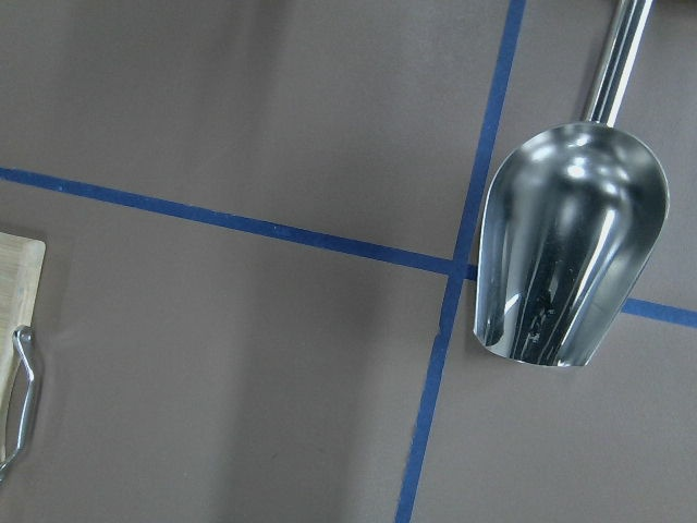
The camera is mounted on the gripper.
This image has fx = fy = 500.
Of the pair the metal scoop at x=567, y=255 and the surface at x=109, y=337, the one farther out is the surface at x=109, y=337.
Looking through the camera, the surface at x=254, y=230 is about 347 mm away.
Seen from the camera, the surface at x=467, y=105 lies at a depth of 331 mm.
The estimated distance from the metal scoop at x=567, y=255 to the surface at x=155, y=389 is 287 mm.
The surface at x=44, y=123 has a depth from the camera of 366 mm.
The distance separating the surface at x=254, y=230 and the surface at x=467, y=105 is roughly 166 mm.
The camera is separated from the surface at x=132, y=487 by 356 mm.
